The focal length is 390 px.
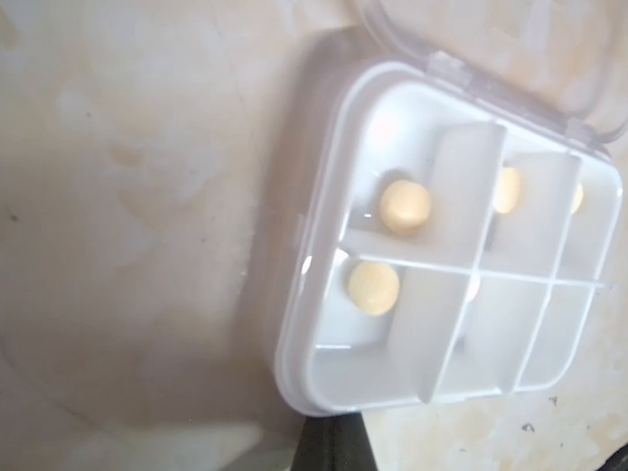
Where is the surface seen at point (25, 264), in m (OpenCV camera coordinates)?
(-0.045, 0.004, 0.063)

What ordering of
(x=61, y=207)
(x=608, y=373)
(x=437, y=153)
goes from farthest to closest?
(x=608, y=373), (x=437, y=153), (x=61, y=207)

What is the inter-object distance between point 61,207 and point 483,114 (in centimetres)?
7.8

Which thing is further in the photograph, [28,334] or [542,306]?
[542,306]

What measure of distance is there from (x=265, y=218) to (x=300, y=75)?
27mm

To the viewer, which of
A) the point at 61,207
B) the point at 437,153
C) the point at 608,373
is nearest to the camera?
the point at 61,207

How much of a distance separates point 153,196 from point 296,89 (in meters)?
0.032

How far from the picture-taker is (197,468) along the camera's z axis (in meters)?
0.087

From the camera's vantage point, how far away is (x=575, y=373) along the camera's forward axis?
5.91 inches

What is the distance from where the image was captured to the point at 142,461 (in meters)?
0.081

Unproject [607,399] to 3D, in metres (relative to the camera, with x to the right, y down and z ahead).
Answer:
(0.125, 0.065, 0.168)

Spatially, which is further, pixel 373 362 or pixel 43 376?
pixel 373 362

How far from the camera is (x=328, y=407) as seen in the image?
7.9cm

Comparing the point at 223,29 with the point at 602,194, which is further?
the point at 602,194

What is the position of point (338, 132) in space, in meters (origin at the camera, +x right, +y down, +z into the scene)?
(0.004, -0.017, 0.069)

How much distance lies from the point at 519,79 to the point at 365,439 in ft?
0.295

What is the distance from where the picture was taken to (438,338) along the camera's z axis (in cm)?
8.6

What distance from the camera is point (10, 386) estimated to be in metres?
0.067

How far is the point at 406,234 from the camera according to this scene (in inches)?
3.41

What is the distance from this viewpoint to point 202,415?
84mm

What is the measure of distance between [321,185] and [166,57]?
0.032m

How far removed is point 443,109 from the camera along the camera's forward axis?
79 millimetres

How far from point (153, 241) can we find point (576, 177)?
0.093m
